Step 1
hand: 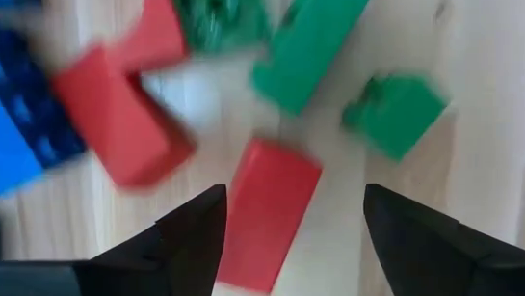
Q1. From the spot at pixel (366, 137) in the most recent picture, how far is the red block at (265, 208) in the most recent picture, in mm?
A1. The Euclidean distance from the spot at pixel (366, 137) in the most recent picture to the red block at (265, 208) in the most recent picture measures 49 mm.

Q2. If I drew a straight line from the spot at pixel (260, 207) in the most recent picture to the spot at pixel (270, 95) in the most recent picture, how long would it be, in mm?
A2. The segment joining the spot at pixel (260, 207) in the most recent picture and the spot at pixel (270, 95) in the most recent picture has a length of 42 mm.

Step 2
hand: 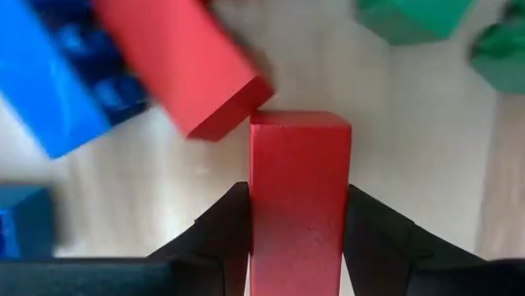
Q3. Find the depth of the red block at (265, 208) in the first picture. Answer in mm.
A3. The red block at (265, 208) in the first picture appears at a camera distance of 120 mm.

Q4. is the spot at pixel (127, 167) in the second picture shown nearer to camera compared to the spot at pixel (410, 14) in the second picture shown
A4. no

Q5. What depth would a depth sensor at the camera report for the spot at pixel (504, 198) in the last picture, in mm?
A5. Relative to the camera, the spot at pixel (504, 198) in the last picture sits at a depth of 128 mm.

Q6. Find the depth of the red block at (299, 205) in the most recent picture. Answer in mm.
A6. The distance between the lens and the red block at (299, 205) in the most recent picture is 89 mm.

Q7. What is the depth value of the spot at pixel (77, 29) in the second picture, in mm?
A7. The scene depth at the spot at pixel (77, 29) in the second picture is 86 mm.

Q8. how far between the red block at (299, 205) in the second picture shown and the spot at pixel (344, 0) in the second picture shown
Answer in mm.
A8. The red block at (299, 205) in the second picture shown and the spot at pixel (344, 0) in the second picture shown sit about 71 mm from each other.

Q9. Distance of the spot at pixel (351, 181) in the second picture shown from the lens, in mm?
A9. The distance between the lens and the spot at pixel (351, 181) in the second picture shown is 124 mm.

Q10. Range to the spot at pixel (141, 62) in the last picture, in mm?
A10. The spot at pixel (141, 62) in the last picture sits 94 mm from the camera.

